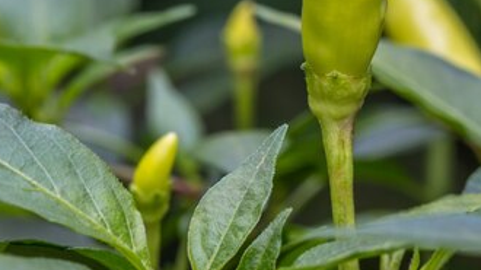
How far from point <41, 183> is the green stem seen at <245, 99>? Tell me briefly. Measured in 3D, the distance from the green stem seen at <245, 99> to point <41, 183> is 13.1cm.
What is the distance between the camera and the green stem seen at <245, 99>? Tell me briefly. Relative to the camera, the green stem seen at <245, 99> sits at a depth of 40.2cm.
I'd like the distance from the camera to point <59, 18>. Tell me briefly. Point <59, 18> lies at roughly 40.3cm from the camera.
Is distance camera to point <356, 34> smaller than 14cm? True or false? false
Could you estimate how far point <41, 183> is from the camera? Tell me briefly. In this image, the depth of point <41, 183> is roughly 27.3cm.
